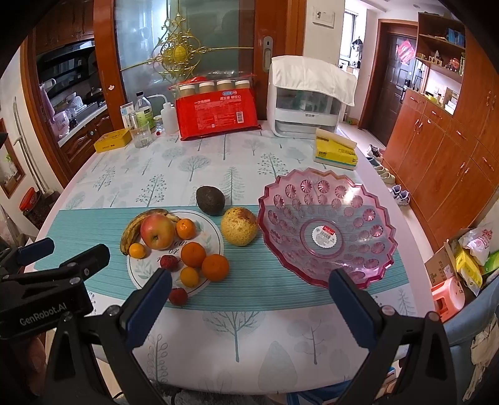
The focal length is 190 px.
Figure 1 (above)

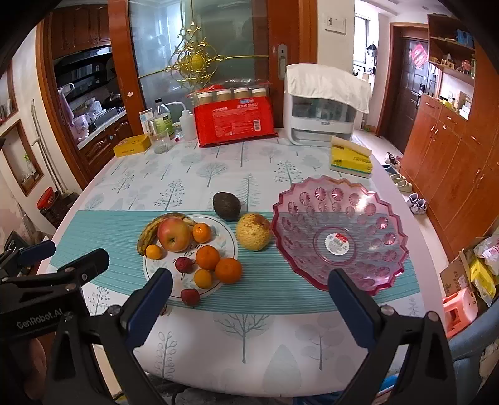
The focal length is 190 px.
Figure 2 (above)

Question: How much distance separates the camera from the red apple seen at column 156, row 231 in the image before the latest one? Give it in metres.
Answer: Roughly 0.313 meters.

